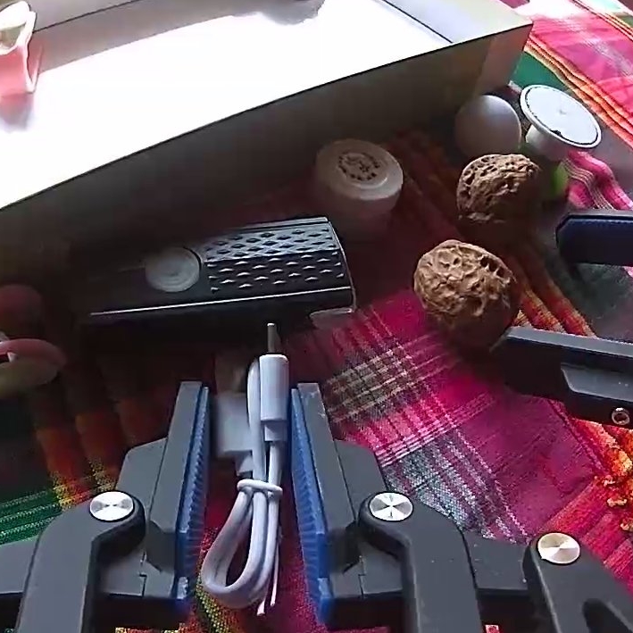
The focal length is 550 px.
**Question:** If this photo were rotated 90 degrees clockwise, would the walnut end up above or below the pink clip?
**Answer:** below

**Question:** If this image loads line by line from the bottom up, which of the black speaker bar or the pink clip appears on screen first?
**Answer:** the black speaker bar

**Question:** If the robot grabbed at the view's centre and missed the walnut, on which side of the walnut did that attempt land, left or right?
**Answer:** left

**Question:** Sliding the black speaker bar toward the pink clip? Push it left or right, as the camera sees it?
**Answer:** left

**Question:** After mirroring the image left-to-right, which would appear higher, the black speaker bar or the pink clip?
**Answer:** the pink clip

